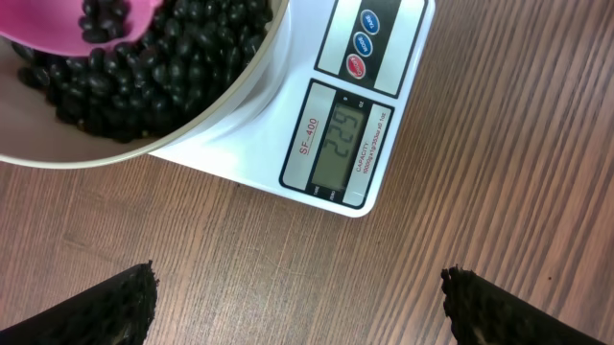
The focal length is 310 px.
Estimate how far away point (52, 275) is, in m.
0.213
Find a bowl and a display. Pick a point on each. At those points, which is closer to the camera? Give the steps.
Bowl: at (43, 143), depth ≈ 12.7 cm
Display: at (331, 172), depth ≈ 19.1 cm
Compare the depths: 12.7 < 19.1
Closer: bowl
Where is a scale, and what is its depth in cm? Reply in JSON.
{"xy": [301, 143], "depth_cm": 18.8}
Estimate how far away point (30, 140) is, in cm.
12.5
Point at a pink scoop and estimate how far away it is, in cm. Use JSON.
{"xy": [39, 22], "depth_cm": 15.3}
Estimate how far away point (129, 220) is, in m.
0.212
